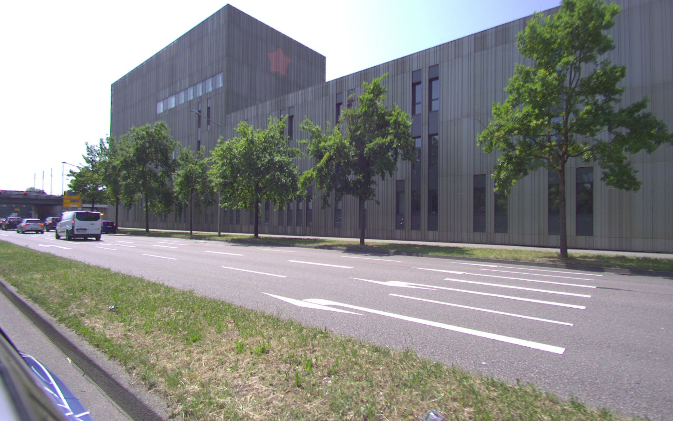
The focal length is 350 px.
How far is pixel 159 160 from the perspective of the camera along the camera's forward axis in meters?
39.3

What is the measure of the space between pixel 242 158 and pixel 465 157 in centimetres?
1562

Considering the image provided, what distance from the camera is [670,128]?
470 inches

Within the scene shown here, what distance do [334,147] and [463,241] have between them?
10984mm

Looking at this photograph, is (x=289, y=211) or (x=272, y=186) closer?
(x=272, y=186)

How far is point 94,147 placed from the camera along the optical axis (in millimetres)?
44400

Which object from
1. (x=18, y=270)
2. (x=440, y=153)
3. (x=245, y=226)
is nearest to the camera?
(x=18, y=270)

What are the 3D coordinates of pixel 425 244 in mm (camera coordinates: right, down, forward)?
(6130, 2246, 22877)

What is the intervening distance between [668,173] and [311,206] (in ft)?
78.9

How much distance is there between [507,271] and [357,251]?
856 centimetres

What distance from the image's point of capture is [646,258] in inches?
563

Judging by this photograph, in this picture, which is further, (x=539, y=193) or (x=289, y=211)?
(x=289, y=211)

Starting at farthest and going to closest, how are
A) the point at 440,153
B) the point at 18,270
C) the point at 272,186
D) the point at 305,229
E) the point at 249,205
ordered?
1. the point at 305,229
2. the point at 249,205
3. the point at 440,153
4. the point at 272,186
5. the point at 18,270

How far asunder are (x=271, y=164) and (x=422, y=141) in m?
11.0

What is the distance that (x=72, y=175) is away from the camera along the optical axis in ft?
160

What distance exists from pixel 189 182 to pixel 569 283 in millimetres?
30800

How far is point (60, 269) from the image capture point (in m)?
8.34

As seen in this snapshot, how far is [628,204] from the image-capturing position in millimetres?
17771

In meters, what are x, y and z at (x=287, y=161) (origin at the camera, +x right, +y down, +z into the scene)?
(-3.12, -3.32, 24.83)

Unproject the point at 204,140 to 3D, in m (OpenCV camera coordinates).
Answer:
(-16.37, -8.60, 45.10)

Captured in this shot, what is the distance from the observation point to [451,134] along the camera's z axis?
23.9m

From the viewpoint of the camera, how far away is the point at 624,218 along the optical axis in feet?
58.5

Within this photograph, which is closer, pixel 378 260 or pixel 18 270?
pixel 18 270
